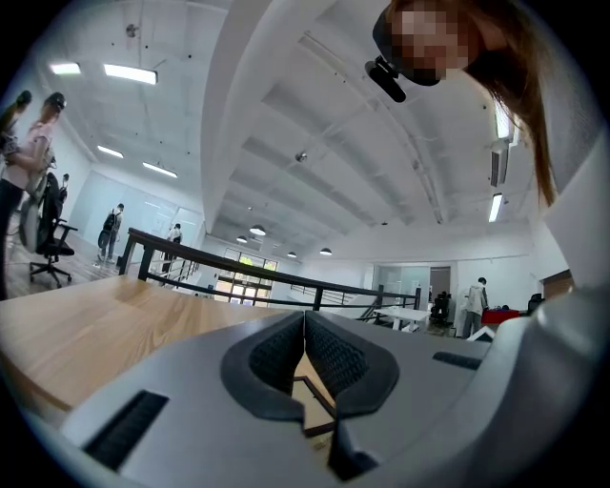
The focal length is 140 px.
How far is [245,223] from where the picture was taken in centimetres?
680.2

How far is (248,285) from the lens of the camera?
20.433 ft

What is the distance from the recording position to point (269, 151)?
3.253 meters

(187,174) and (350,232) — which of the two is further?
(350,232)

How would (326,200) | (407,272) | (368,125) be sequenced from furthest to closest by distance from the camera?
(407,272) > (326,200) > (368,125)

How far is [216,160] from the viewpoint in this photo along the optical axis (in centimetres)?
170.2

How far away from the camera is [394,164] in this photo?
9.136 feet

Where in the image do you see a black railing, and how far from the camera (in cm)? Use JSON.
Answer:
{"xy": [240, 268], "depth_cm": 95.7}

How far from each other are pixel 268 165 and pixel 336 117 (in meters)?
2.276

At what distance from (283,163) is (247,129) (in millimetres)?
1302

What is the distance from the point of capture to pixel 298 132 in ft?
8.559

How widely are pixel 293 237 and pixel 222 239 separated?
138.95 inches

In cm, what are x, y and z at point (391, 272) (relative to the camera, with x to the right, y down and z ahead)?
(407.6, 142.5, 620.4)

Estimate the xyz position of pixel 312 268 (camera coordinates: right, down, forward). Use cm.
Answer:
(33.9, 130.1, 708.8)

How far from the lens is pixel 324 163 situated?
3.350 meters

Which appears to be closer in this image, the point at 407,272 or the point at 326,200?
the point at 326,200

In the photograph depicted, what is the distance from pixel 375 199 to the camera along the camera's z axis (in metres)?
4.270

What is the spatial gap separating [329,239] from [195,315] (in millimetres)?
6940
